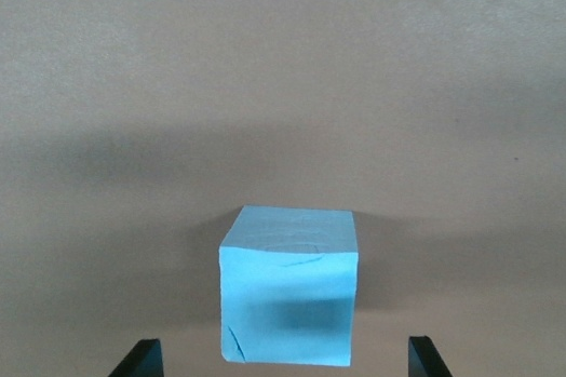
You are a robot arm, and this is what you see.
end effector tip to the blue block at (287, 259) distance: 35 millimetres
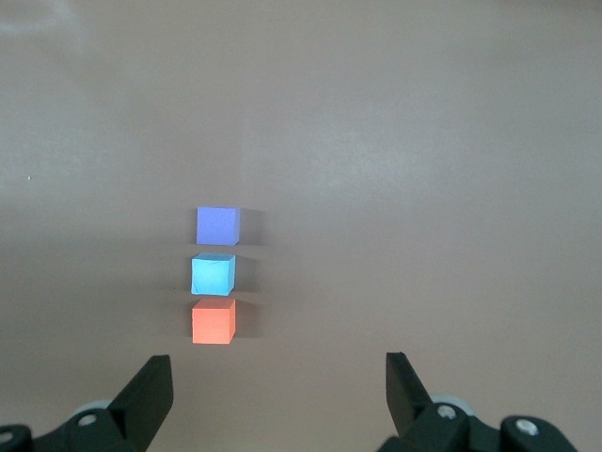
end effector tip to the blue block at (212, 268) distance: 450 millimetres
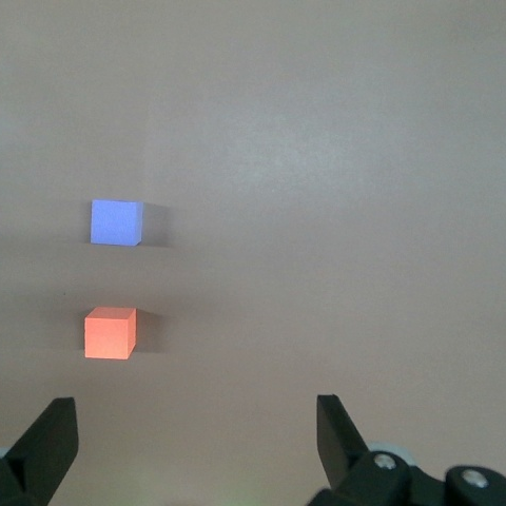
end effector tip to the orange block at (110, 326) distance: 448 millimetres
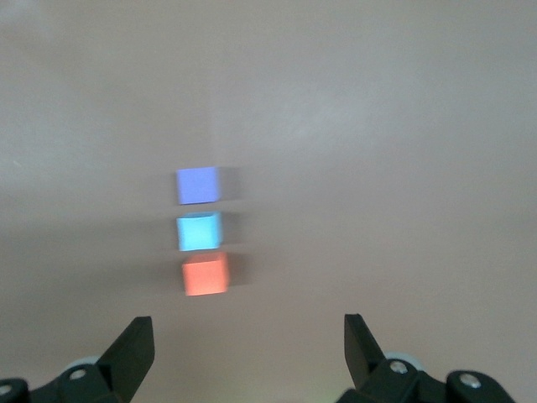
end effector tip to the blue block at (198, 228) distance: 421 millimetres
